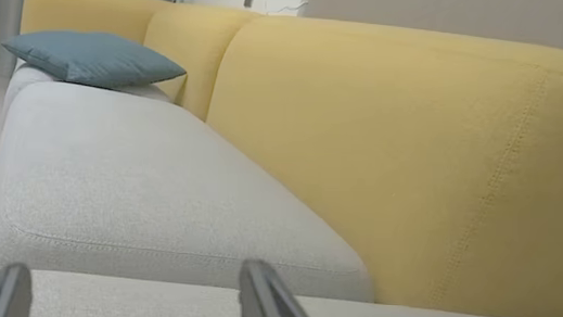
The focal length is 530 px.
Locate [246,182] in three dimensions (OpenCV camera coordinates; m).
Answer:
(-0.061, 0.043, 0.964)

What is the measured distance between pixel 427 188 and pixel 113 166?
1.513ft

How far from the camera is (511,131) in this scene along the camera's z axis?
767mm

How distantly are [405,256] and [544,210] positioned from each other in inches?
7.00

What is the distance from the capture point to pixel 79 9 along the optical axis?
272.6 cm

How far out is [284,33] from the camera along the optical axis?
4.615 feet

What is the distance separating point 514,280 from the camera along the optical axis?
809mm

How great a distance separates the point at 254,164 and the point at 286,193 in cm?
18.6

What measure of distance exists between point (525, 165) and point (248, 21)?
45.61 inches

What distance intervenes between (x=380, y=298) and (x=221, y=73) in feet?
3.319

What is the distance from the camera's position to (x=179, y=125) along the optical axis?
4.410 ft

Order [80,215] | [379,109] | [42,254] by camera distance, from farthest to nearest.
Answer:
[379,109], [80,215], [42,254]

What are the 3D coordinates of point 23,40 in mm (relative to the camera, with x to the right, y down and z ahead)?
(-878, -424, 1746)

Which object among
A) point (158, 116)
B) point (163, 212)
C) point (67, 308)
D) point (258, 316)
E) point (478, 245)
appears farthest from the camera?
point (158, 116)

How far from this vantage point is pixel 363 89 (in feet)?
3.365

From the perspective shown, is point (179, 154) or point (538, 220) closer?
point (538, 220)

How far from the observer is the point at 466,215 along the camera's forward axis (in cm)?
78.2

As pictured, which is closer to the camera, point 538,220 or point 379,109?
point 538,220

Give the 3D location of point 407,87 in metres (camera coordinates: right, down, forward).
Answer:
(0.186, -0.107, 0.929)

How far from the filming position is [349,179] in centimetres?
99.0

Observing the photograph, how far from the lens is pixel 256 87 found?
1.441 meters

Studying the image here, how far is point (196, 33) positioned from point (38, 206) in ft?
4.649

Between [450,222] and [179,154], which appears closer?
[450,222]
